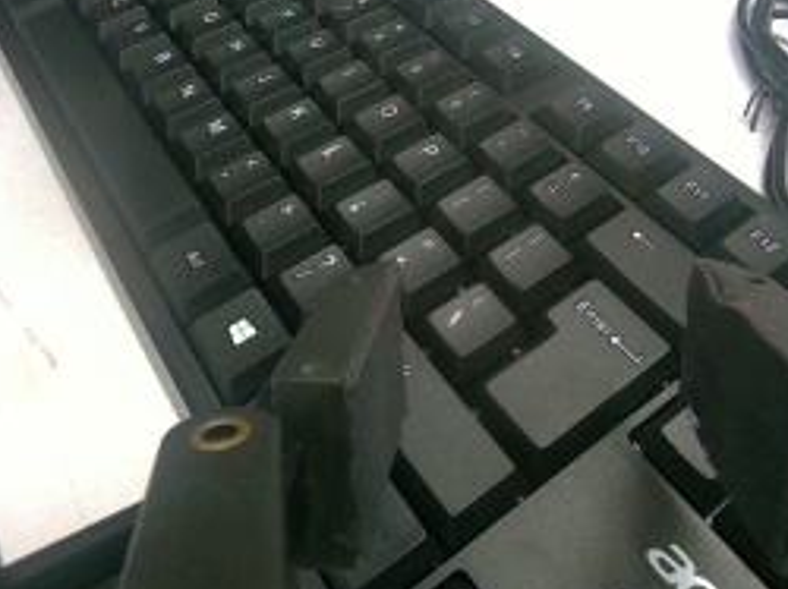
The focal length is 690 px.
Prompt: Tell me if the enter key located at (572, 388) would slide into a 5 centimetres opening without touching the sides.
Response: Yep

